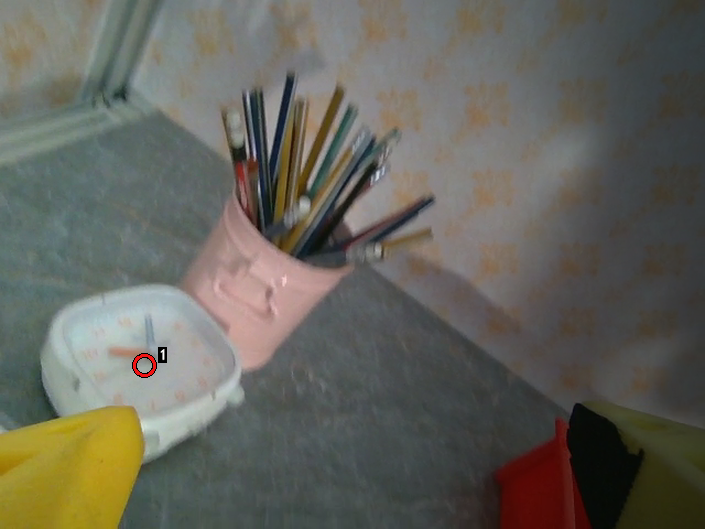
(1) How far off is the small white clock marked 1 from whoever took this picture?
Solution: 24.1 centimetres.
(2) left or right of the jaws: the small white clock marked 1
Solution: Left.
